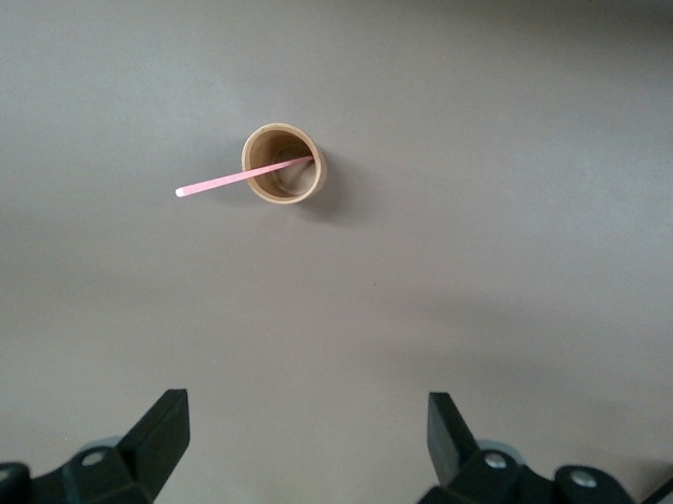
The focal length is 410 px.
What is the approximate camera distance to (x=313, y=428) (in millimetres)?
598

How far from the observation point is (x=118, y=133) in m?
0.54

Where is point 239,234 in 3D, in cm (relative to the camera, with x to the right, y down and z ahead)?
(-13.6, -2.6, 55.3)

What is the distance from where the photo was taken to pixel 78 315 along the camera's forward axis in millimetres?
581

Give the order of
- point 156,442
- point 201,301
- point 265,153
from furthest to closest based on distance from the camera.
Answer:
point 201,301, point 265,153, point 156,442

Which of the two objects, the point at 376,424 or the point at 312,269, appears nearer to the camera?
the point at 312,269

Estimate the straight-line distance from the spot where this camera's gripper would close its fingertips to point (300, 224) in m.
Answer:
0.40

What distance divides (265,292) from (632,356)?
52.1 centimetres

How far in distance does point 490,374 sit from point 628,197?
29.8cm

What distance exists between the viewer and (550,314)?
558 mm

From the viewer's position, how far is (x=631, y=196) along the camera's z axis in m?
0.53

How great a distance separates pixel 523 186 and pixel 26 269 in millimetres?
693

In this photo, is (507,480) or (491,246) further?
(491,246)

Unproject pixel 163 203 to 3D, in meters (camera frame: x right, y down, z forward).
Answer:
(-0.238, -0.069, 0.549)

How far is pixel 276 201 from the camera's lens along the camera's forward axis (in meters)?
0.42

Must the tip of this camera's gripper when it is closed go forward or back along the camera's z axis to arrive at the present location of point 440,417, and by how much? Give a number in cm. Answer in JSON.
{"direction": "back", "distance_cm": 3.4}

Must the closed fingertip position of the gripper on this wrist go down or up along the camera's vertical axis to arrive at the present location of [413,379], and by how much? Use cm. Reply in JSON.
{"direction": "down", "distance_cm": 12.0}

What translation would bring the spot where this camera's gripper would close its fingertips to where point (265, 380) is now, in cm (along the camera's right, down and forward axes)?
(-9.6, 12.4, 42.4)

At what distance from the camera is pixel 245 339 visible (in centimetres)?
57.8

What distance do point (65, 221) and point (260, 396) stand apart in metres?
0.37

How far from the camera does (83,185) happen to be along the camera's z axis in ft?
1.80

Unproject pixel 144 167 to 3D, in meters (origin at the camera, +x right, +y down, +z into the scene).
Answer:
(-0.261, -0.116, 0.542)

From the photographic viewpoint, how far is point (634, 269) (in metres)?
0.54

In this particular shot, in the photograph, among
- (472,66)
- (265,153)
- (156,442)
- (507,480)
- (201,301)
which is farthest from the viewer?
(201,301)

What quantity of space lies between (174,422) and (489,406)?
54.8 cm

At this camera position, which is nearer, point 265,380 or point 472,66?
point 472,66

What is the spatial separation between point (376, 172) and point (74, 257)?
0.44 m
